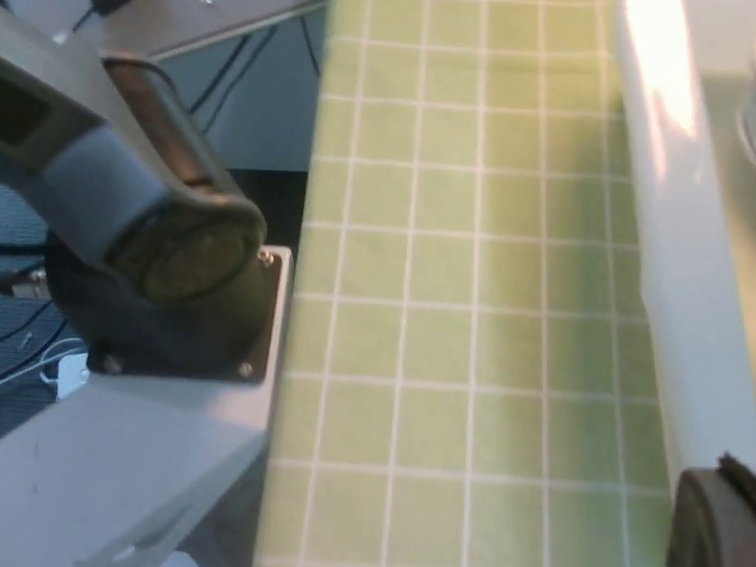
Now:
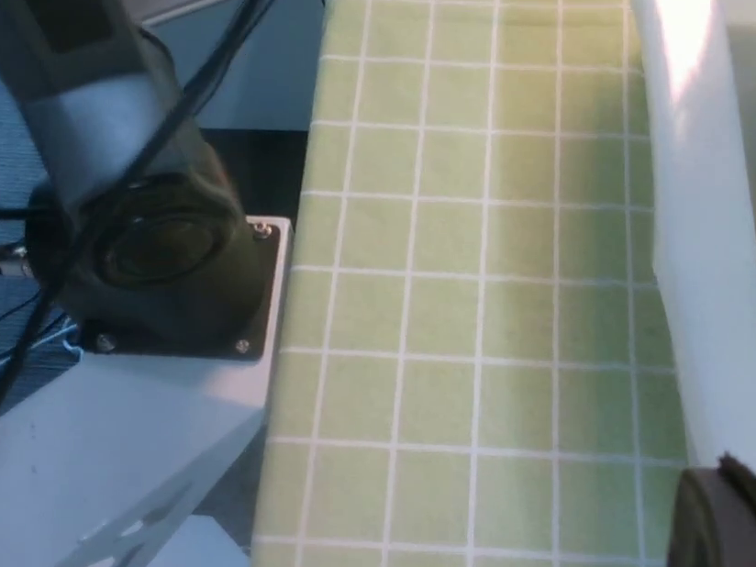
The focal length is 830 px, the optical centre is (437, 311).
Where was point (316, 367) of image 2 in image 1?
[317, 391]
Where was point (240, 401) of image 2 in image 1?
[242, 424]
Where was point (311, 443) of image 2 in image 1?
[312, 466]
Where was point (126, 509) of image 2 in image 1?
[124, 530]
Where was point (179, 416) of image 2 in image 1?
[179, 440]
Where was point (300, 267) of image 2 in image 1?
[302, 295]
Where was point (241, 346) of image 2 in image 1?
[244, 370]
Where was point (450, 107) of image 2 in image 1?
[441, 147]
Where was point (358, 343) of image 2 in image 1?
[355, 370]
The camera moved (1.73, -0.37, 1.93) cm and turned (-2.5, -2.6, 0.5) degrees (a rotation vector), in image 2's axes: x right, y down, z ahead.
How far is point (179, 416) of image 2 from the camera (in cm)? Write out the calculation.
Same point in image 1: (179, 440)
Lens distortion: small
With the camera's turn undone = (179, 440) rotated by (2.5, 2.6, -0.5) degrees = (222, 404)
Parallax in x = 222 − 179 = 43 px
Pixels from centre = 222 − 437 = -215 px
Depth = (focal length × move right − pixels from centre × move ahead) / parallax = (830 × 1.73 − (-215) × 1.93) / 43 = (1435.9 − (-414.95)) / 43 = 1850.85 / 43 = 43.0 cm
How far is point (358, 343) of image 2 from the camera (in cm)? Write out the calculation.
Same point in image 1: (355, 370)
Lens distortion: small
With the camera's turn undone = (355, 370) rotated by (2.5, 2.6, -0.5) degrees = (393, 334)
Parallax in x = 393 − 358 = 35 px
Pixels from centre = 393 − 437 = -44 px
Depth = (focal length × move right − pixels from centre × move ahead) / parallax = (830 × 1.73 − (-44) × 1.93) / 35 = (1435.9 − (-84.92)) / 35 = 1520.82 / 35 = 43.5 cm
